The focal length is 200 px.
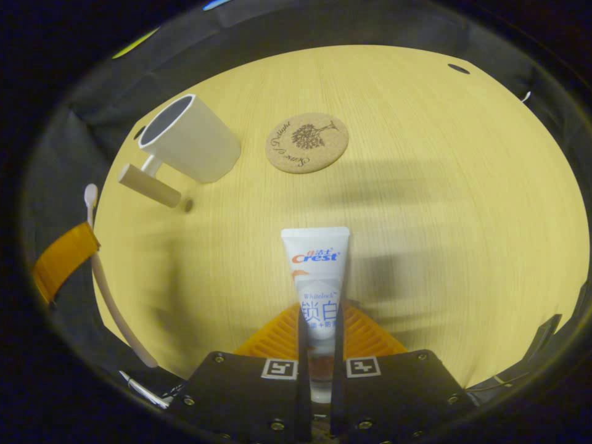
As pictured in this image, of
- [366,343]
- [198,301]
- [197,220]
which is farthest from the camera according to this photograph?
[197,220]

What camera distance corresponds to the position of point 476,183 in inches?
5.16

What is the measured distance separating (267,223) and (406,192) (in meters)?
0.133

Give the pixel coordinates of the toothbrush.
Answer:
(103, 288)

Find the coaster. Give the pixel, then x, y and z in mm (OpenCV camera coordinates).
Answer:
(306,142), at (10, -97, 197)

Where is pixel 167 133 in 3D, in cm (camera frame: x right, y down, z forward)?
(-11.0, -8.3, 12.4)

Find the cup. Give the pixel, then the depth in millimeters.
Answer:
[192,139], 151 millimeters

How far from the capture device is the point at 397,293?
13.5 cm

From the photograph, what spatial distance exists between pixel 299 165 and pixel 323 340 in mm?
176

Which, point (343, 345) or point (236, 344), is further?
point (236, 344)

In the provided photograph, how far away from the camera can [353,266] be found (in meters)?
0.154

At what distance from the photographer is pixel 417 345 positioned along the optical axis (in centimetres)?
11.4

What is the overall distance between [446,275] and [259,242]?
17.3 cm

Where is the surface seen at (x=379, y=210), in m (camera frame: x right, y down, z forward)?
(0.071, -0.012, 0.159)

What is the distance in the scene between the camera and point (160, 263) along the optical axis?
228mm

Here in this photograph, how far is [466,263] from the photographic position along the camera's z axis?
0.120m

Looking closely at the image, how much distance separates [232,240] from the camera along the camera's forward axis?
0.644 feet

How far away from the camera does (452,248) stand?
12.8 centimetres

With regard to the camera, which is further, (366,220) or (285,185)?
(285,185)

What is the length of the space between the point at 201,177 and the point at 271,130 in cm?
10.8

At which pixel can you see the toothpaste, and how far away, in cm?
[317,271], 12.5 cm
